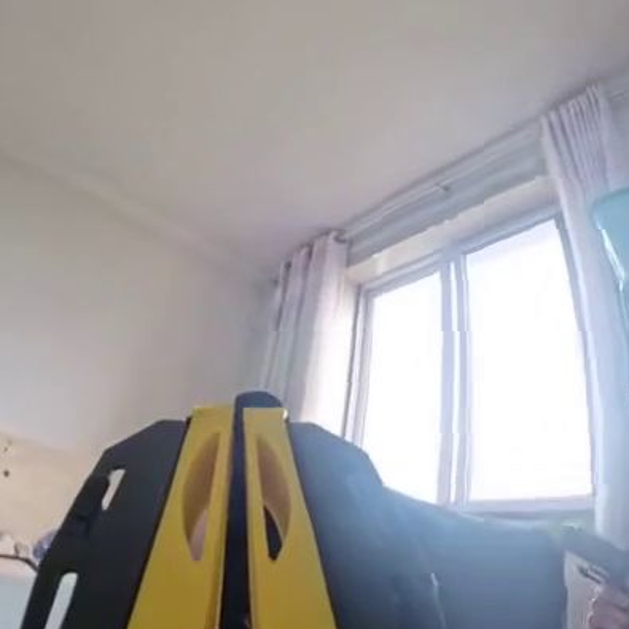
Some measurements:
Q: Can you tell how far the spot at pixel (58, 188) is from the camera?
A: About 135 in.
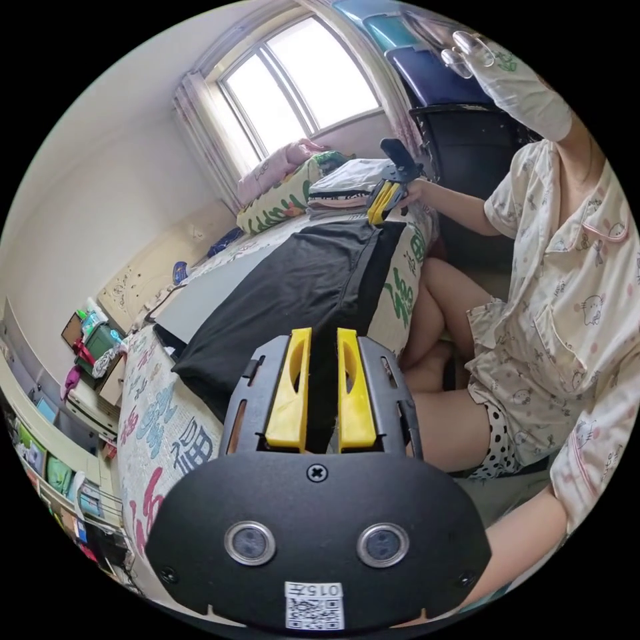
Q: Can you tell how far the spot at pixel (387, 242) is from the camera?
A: About 16 in.
